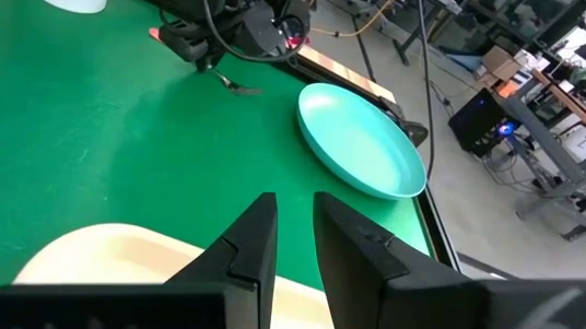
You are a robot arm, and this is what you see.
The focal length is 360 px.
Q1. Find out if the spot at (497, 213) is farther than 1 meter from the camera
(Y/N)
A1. Y

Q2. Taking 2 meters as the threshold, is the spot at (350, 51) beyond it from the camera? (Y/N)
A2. Y

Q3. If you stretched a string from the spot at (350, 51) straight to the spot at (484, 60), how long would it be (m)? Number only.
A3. 2.49

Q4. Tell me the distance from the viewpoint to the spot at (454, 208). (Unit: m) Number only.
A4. 2.33

